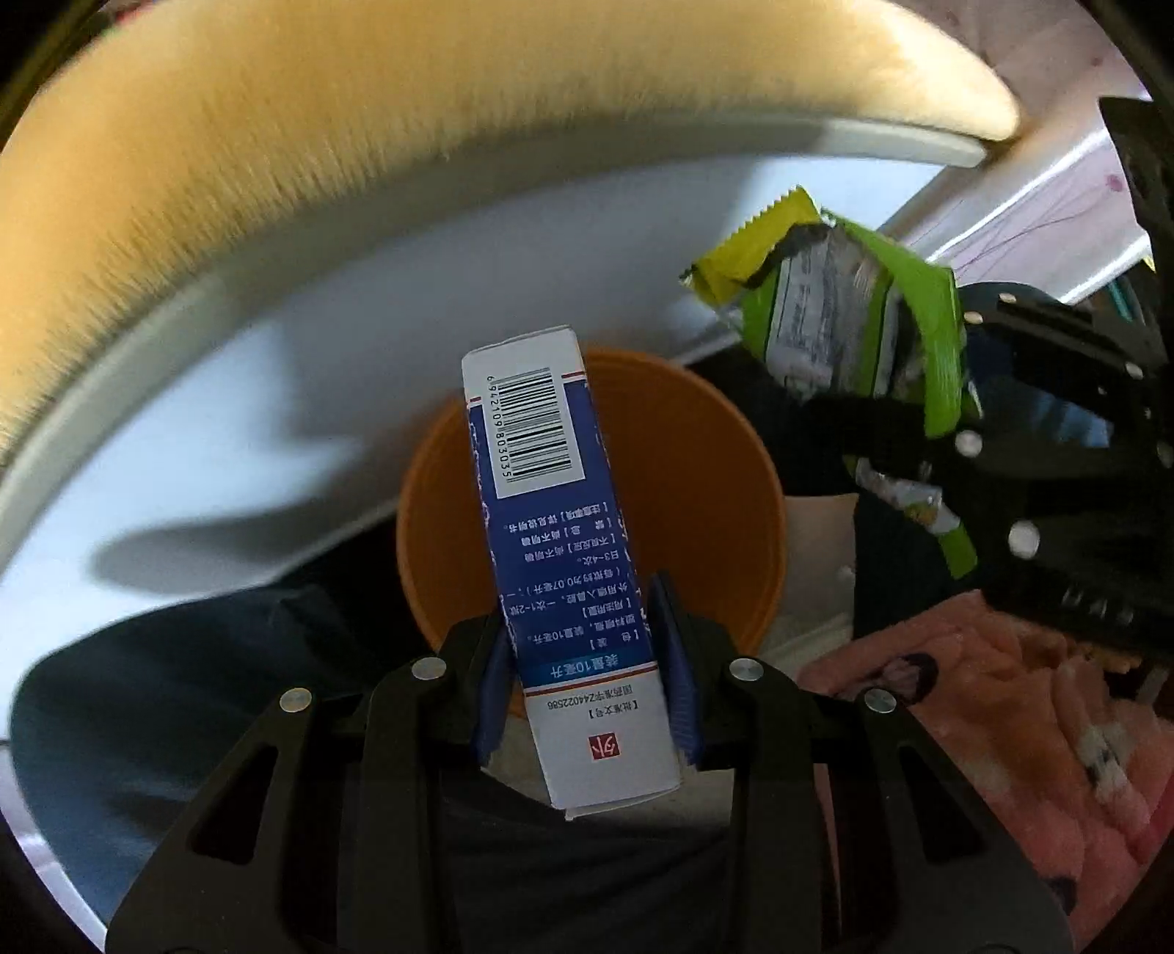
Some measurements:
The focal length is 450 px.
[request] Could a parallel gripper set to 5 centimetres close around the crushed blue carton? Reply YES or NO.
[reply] YES
